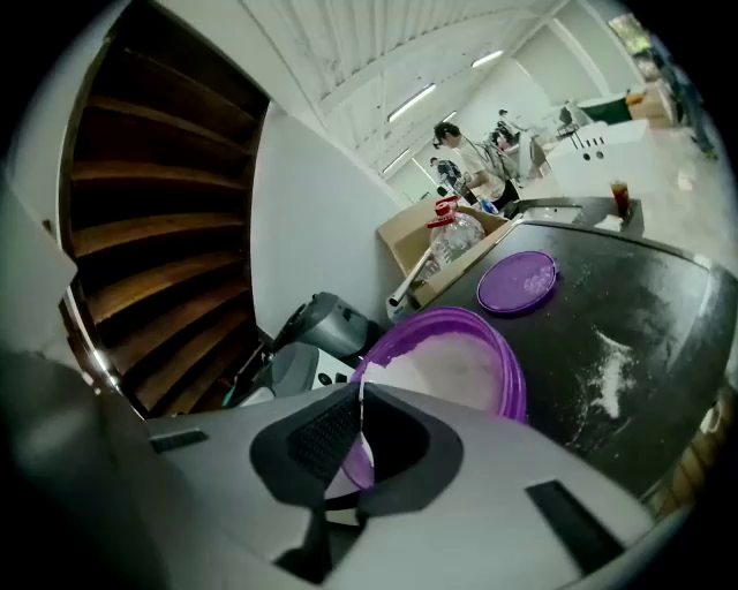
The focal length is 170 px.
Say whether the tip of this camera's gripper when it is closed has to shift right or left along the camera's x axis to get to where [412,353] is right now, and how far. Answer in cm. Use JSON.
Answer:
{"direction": "right", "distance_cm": 6.2}

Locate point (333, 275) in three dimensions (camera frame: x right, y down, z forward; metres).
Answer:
(-0.255, -0.191, 1.428)

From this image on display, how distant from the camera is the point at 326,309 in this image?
1.033 m

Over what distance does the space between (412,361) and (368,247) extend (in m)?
1.264

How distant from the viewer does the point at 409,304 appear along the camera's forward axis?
1007 mm

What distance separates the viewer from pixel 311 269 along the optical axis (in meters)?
1.401

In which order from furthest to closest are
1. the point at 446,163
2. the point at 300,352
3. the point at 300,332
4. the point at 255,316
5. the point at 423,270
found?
1. the point at 446,163
2. the point at 255,316
3. the point at 300,332
4. the point at 423,270
5. the point at 300,352

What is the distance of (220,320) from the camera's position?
1.207 m

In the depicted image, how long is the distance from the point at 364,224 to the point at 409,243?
0.404 m

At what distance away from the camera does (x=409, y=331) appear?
0.635 feet

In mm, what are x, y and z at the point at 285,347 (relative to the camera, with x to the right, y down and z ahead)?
(-251, 155, 516)

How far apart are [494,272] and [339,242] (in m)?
1.174

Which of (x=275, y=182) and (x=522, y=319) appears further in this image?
(x=275, y=182)

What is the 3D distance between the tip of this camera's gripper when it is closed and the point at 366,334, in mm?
1022

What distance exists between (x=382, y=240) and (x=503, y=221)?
87.5 centimetres

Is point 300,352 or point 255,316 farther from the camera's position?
point 255,316

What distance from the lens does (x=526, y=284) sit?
9.73 inches

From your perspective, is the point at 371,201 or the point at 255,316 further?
the point at 255,316

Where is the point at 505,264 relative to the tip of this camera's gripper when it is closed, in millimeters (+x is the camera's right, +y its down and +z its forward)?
(322, -130, 216)

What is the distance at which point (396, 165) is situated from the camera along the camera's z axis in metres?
4.320

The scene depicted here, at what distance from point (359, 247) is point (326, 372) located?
41.19 inches

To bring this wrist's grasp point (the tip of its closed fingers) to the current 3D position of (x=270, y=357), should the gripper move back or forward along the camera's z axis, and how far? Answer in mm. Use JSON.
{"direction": "forward", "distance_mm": 352}

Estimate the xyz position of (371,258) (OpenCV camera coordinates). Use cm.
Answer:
(6.0, -32.6, 138.4)

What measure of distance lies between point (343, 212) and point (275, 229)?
0.567 metres

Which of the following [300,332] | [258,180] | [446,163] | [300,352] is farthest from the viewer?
[446,163]

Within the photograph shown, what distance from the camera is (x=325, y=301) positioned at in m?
1.090

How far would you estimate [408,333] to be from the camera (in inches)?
7.67
